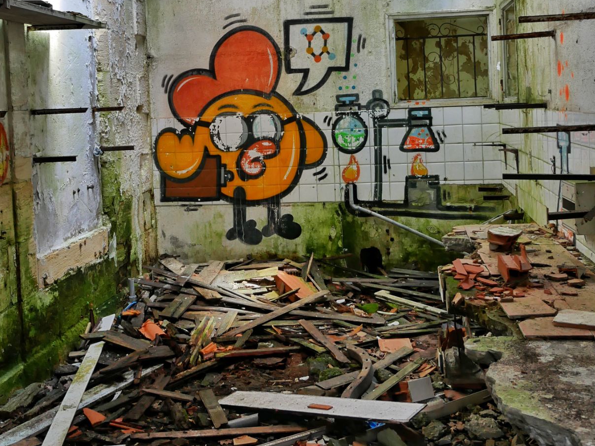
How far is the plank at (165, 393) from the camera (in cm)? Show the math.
Edges: (142, 389), (194, 399)
Actual span ≈ 27.0 cm
Span in pixels = √((194 - 142)² + (399 - 389)²) = 53 px
Focal length ≈ 700 px
Depth = focal length × actual span / span in pixels = 700 × 27.0 / 53 = 356.6 cm
